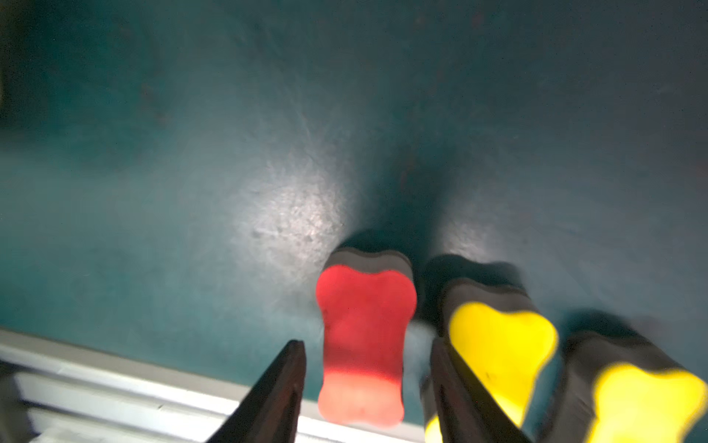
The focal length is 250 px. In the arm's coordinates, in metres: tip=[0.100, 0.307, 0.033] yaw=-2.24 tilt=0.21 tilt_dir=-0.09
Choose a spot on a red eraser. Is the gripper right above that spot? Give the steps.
Red eraser: pixel (364, 336)
Where the gripper would land: (371, 353)
Error right in the image ≈ -0.003 m
Error up in the image ≈ 0.007 m
Image right, in the arm's axes = (cos(yaw), sin(yaw)) = (cos(-2.24), sin(-2.24)) = (-0.620, -0.784)
Image up, in the arm's axes = (-sin(yaw), cos(yaw)) = (0.784, -0.620)
Move = error right × image right + error up × image up = -0.003 × (-0.620, -0.784) + 0.007 × (0.784, -0.620) = (0.007, -0.002) m
Target = tip + move = (0.100, 0.307) + (0.007, -0.002) = (0.107, 0.305) m
Length of the move = √(0.007² + (-0.002)²) = 0.007 m
Lined up (within 0.02 m)? 0.007 < 0.02, so yes
